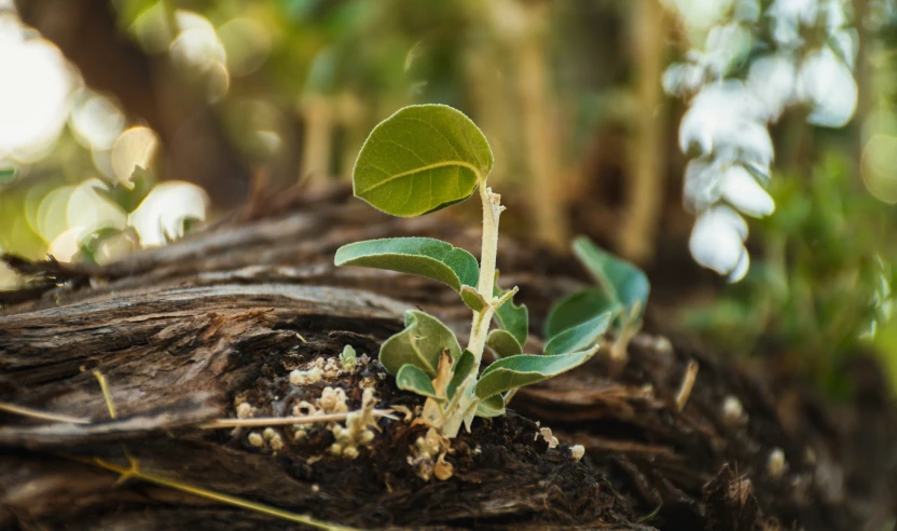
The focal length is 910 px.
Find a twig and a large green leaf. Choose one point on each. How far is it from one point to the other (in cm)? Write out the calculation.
Twig: at (290, 420), depth: about 19.0 cm
Large green leaf: at (422, 161), depth: about 19.7 cm
Gap across the image: about 6.1 cm
Depth gap = 19.7 - 19.0 = 0.7 cm
Straight-line distance = sqrt(gap across the image^2 + depth gap^2) = sqrt(6.1^2 + 0.7^2) = 6.1 cm
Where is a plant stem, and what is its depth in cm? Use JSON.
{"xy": [479, 316], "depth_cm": 19.6}
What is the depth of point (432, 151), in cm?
19.5
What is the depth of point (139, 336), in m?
0.212
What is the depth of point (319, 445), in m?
0.192
